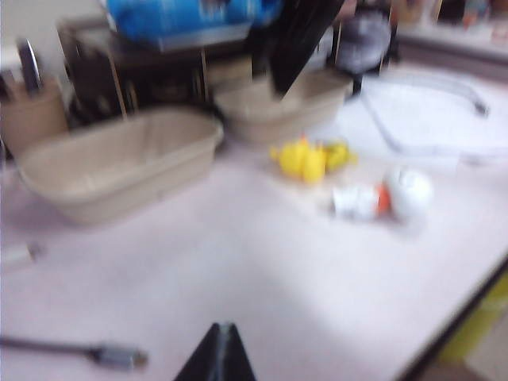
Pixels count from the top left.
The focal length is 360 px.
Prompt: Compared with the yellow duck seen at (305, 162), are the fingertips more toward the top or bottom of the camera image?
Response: Bottom.

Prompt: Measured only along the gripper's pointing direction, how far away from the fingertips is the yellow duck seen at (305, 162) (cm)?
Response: Roughly 26.9cm.

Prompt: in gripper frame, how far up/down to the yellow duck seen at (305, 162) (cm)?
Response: 7.1cm down.

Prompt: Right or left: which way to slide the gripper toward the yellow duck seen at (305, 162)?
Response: Right.

